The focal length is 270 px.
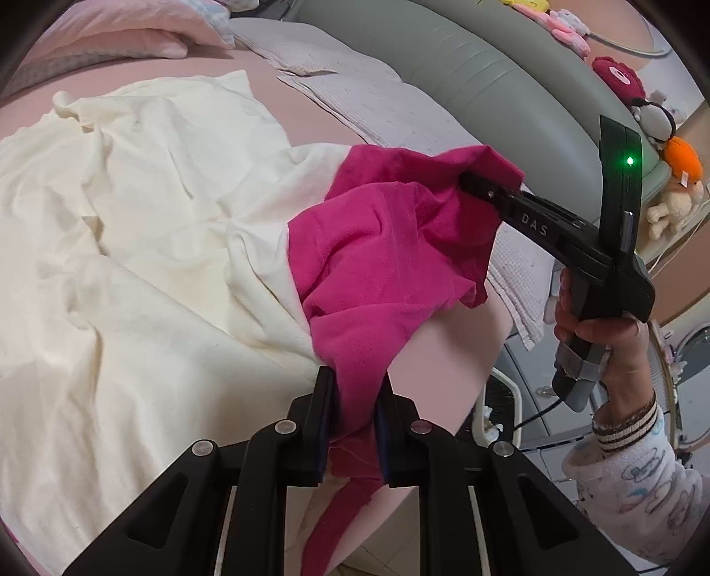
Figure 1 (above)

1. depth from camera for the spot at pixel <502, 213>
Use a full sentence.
In this image, the depth of the spot at pixel <502, 213> is roughly 15.6 centimetres.
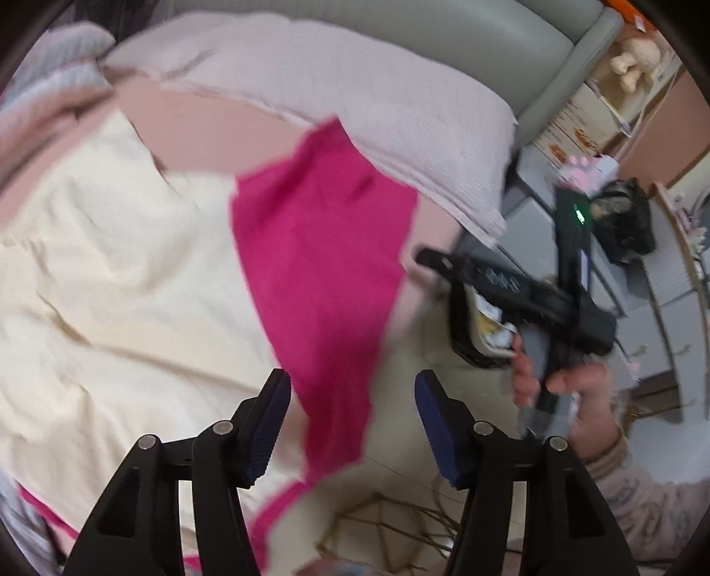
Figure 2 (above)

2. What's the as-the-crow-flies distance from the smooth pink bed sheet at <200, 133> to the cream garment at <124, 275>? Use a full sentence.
The real-world distance between the smooth pink bed sheet at <200, 133> and the cream garment at <124, 275> is approximately 25.2 centimetres.
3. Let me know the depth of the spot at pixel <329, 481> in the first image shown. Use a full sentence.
From where the picture was taken, the spot at pixel <329, 481> in the first image shown is about 16.2 centimetres away.
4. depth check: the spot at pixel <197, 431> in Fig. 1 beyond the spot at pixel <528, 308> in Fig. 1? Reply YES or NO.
NO.
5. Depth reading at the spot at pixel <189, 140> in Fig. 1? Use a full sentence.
The depth of the spot at pixel <189, 140> in Fig. 1 is 21.9 centimetres.
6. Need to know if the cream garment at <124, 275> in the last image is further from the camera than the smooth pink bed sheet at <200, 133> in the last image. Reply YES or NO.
NO.
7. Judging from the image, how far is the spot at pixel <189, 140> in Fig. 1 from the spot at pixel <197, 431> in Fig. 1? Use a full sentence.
The direct distance between the spot at pixel <189, 140> in Fig. 1 and the spot at pixel <197, 431> in Fig. 1 works out to 28.1 centimetres.
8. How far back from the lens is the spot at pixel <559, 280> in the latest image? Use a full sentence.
The z-distance from the camera to the spot at pixel <559, 280> in the latest image is 15.6 centimetres.
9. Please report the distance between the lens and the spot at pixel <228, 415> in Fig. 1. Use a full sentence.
The picture puts the spot at pixel <228, 415> in Fig. 1 at a depth of 13.5 centimetres.
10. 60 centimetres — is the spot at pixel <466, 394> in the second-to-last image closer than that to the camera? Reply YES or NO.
YES.
